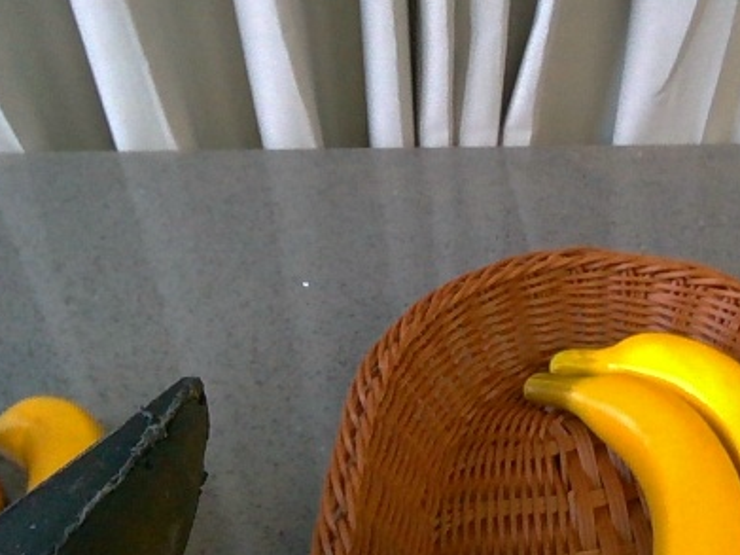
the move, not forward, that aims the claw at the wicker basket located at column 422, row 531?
left by 24mm, down by 205mm
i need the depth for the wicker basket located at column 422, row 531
326mm
